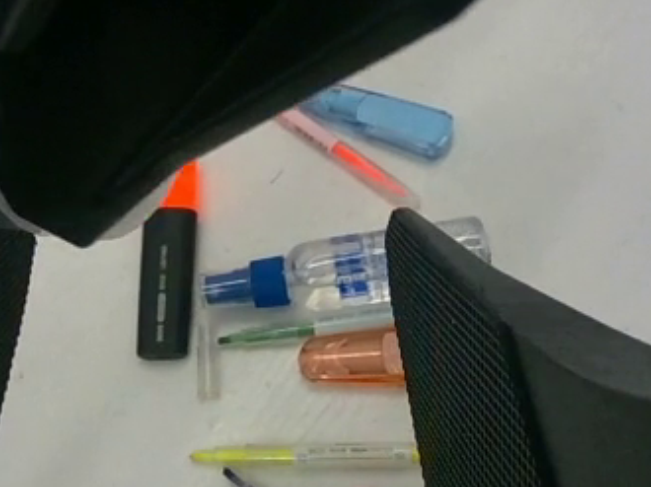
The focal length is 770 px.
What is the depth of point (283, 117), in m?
0.419
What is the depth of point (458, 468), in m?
0.109
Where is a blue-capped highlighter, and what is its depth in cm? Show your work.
Position in the image: (417, 129)
Endpoints: (370, 139), (385, 94)
Span in pixels = sqrt((385 - 370)^2 + (139 - 94)^2) = 47 px
Actual span ≈ 2.6 cm
Depth = focal length * actual span / span in pixels = 770 * 2.6 / 47 = 42.6 cm
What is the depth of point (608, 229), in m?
0.360
